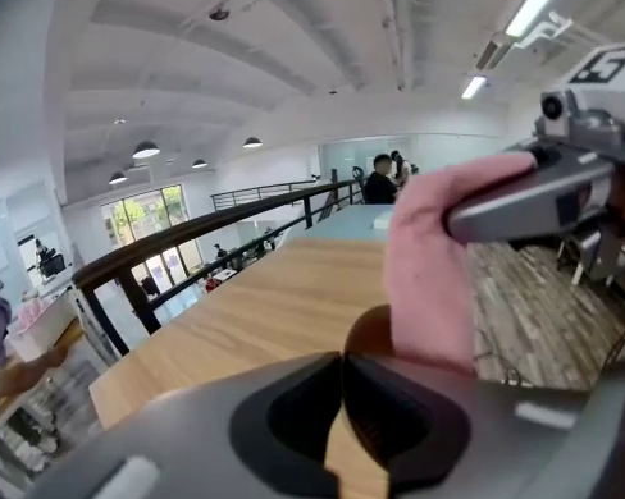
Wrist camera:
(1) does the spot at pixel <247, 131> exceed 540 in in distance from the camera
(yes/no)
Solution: no
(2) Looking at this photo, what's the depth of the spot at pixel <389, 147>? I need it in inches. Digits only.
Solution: 191.5
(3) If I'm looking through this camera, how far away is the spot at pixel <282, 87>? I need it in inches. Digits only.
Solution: 174.9
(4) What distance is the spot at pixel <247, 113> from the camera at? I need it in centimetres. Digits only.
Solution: 550.7
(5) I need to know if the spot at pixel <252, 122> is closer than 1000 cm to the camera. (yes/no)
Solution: yes
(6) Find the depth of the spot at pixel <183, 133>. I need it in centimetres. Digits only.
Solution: 520.3
